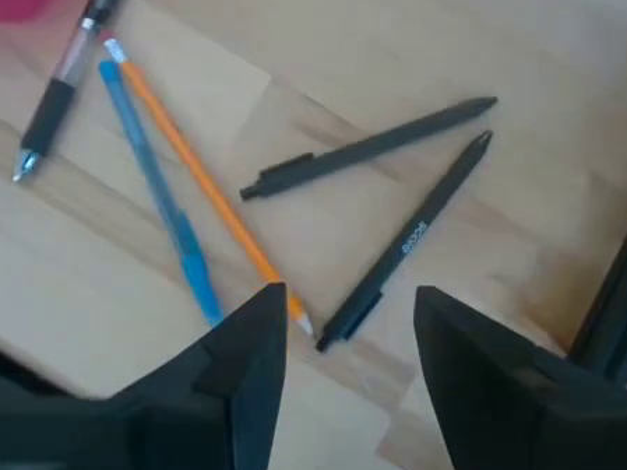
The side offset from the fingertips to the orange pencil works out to 100 mm left.
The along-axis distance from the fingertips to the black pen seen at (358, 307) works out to 108 mm.
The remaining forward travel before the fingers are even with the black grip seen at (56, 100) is 142 mm.
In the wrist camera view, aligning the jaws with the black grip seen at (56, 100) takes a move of 141 mm left and 35 mm up.
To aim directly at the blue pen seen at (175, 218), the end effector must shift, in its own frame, down.
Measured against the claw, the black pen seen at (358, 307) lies right.
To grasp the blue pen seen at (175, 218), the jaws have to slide left.
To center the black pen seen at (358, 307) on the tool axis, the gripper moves 13 mm right and 65 mm down.
